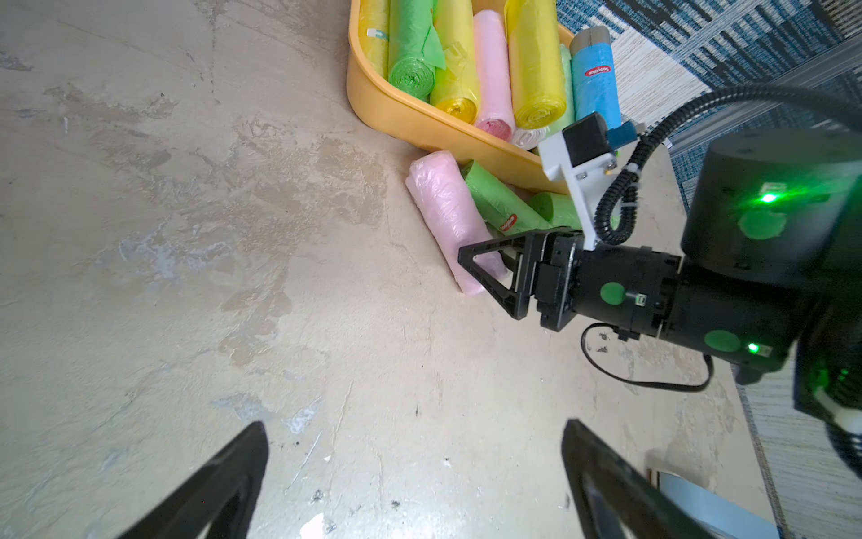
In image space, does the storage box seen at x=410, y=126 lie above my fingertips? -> Yes.
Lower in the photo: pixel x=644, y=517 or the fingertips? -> Pixel x=644, y=517.
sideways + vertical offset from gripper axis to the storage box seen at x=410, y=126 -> 0.6 cm left, 6.5 cm up.
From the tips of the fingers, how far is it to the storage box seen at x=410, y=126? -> 26.5 cm.
